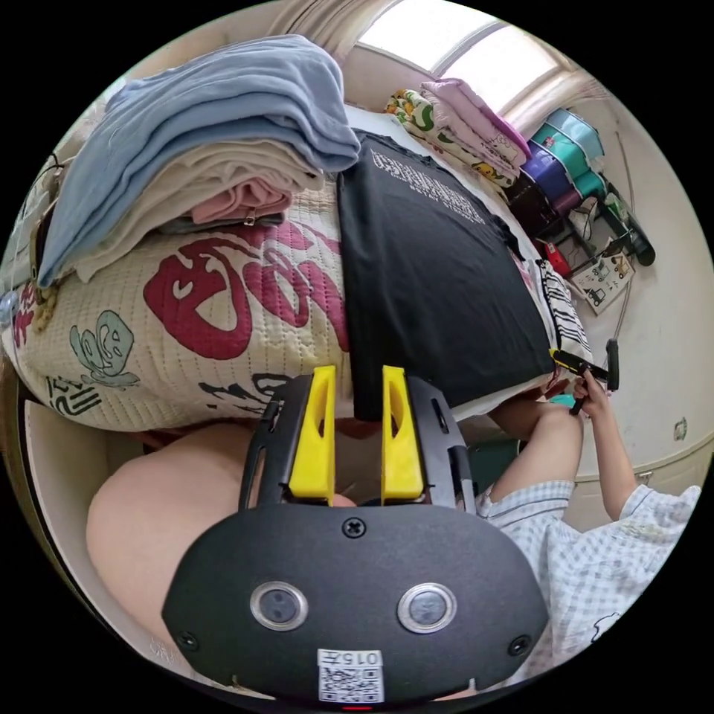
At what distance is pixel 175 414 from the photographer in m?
0.200

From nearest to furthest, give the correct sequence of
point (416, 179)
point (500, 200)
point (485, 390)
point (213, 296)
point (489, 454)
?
point (213, 296) < point (485, 390) < point (416, 179) < point (489, 454) < point (500, 200)

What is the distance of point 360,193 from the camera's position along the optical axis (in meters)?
0.254

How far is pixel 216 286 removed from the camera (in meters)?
0.139

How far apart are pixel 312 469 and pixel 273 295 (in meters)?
0.147

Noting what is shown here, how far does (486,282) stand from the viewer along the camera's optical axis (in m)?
0.314

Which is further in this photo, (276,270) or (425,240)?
(425,240)

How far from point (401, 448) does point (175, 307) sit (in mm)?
182

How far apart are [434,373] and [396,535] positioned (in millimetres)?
185

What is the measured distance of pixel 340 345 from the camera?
191 mm

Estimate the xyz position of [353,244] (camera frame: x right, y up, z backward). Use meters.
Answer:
(-0.006, 0.132, -0.210)

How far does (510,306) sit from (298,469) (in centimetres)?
44.1

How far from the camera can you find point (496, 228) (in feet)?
1.724

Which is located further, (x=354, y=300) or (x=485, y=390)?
(x=485, y=390)

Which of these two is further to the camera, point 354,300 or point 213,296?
point 354,300

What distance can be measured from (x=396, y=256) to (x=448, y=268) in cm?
9.2

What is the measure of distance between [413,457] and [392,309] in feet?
0.523

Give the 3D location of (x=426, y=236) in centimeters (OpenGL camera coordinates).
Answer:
(10.2, 19.2, -27.2)

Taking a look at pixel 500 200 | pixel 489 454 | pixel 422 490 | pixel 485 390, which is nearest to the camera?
pixel 422 490

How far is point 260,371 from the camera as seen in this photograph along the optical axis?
0.166m

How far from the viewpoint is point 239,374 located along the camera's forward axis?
0.161 meters

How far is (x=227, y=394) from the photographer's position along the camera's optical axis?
17.5 cm

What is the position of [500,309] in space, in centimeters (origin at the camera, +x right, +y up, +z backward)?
(24.6, 9.3, -30.8)
